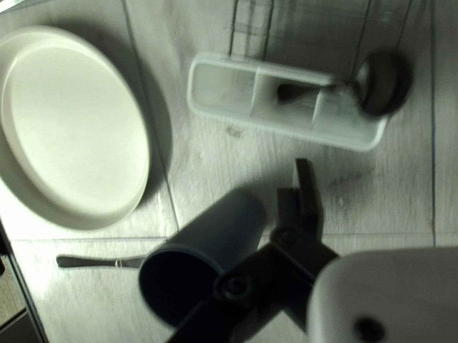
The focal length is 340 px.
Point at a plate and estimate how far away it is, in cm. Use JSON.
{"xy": [62, 122], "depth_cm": 43.5}
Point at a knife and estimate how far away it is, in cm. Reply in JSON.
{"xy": [68, 261], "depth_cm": 51.6}
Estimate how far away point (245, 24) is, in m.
0.34
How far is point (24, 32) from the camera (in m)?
0.39
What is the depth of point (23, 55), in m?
0.42
